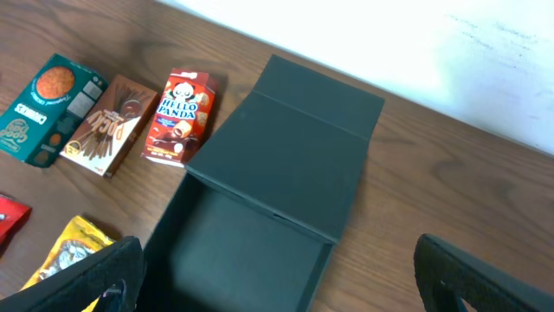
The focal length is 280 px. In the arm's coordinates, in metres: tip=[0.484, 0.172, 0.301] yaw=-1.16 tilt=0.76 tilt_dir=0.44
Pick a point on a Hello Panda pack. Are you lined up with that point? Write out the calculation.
Hello Panda pack: pixel (174, 139)
Going straight down, the gripper lands at: (280, 252)
Gap right in the picture ≈ -0.148 m
Gap up in the picture ≈ 0.148 m
Picture right, in the arm's axes = (cos(yaw), sin(yaw)) = (cos(-1.16), sin(-1.16)) = (0.399, -0.917)
Picture up, in the arm's axes = (-sin(yaw), cos(yaw)) = (0.917, 0.399)
Move = gap right × picture right + gap up × picture up = -0.148 × (0.399, -0.917) + 0.148 × (0.917, 0.399) = (0.077, 0.195) m
New position = tip + move = (0.484, 0.172) + (0.077, 0.195) = (0.561, 0.367) m
Length of the move = √(0.077² + 0.195²) = 0.210 m
Lined up (within 0.02 m)? 0.210 ≥ 0.02, so no
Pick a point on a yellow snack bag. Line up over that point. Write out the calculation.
Yellow snack bag: pixel (81, 239)
Going straight down, the gripper lands at: (280, 252)
Gap right in the picture ≈ -0.268 m
Gap up in the picture ≈ 0.013 m
Picture right, in the arm's axes = (cos(yaw), sin(yaw)) = (cos(-1.16), sin(-1.16)) = (0.399, -0.917)
Picture up, in the arm's axes = (-sin(yaw), cos(yaw)) = (0.917, 0.399)
Move = gap right × picture right + gap up × picture up = -0.268 × (0.399, -0.917) + 0.013 × (0.917, 0.399) = (-0.095, 0.251) m
New position = tip + move = (0.484, 0.172) + (-0.095, 0.251) = (0.389, 0.423) m
Length of the move = √((-0.095)² + 0.251²) = 0.268 m
Lined up already (within 0.02 m)? 0.268 ≥ 0.02, so no
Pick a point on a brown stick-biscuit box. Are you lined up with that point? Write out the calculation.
Brown stick-biscuit box: pixel (99, 146)
Going straight down, the gripper lands at: (280, 252)
Gap right in the picture ≈ -0.266 m
Gap up in the picture ≈ 0.144 m
Picture right, in the arm's axes = (cos(yaw), sin(yaw)) = (cos(-1.16), sin(-1.16)) = (0.399, -0.917)
Picture up, in the arm's axes = (-sin(yaw), cos(yaw)) = (0.917, 0.399)
Move = gap right × picture right + gap up × picture up = -0.266 × (0.399, -0.917) + 0.144 × (0.917, 0.399) = (0.026, 0.301) m
New position = tip + move = (0.484, 0.172) + (0.026, 0.301) = (0.510, 0.473) m
Length of the move = √(0.026² + 0.301²) = 0.302 m
Lined up (within 0.02 m)? 0.302 ≥ 0.02, so no
